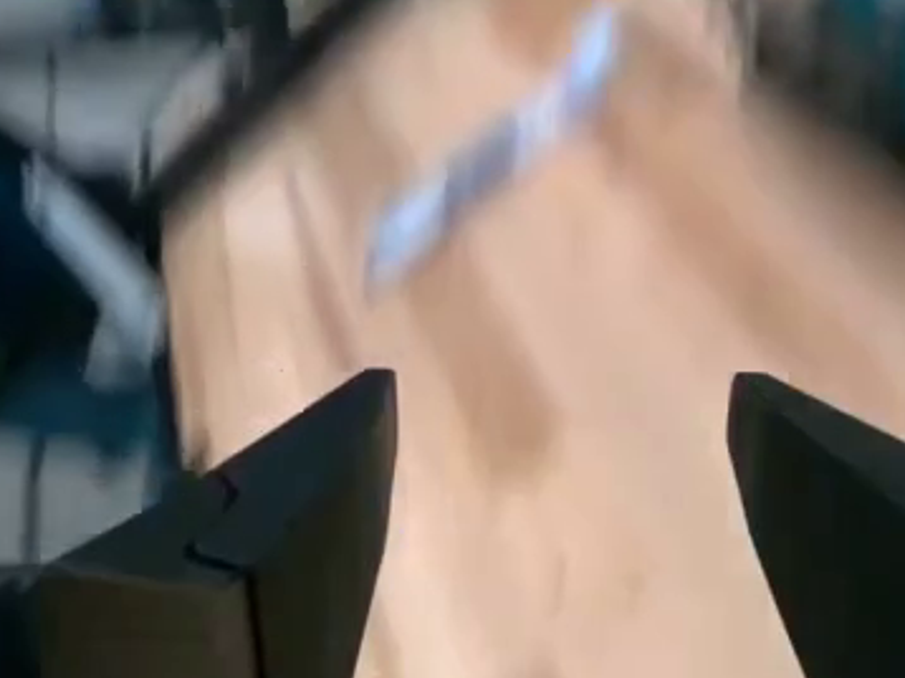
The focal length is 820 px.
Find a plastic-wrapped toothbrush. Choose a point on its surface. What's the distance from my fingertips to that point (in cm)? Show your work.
Where the fingertips would meet: pixel (565, 404), depth ≈ 10.9 cm
Plastic-wrapped toothbrush: pixel (425, 211), depth ≈ 48.4 cm
Forward = object depth - fingertip depth = 48.4 - 10.9 = 37.5 cm
Right of the fingertips ≈ -4.6 cm
Down from the fingertips ≈ -5.0 cm
Total distance = √(forward² + right² + down²) = √(37.5² + (-4.6)² + (-5.0)²) = 38.1 cm
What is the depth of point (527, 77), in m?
0.50
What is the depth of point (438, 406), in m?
0.42
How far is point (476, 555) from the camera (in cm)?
36.4
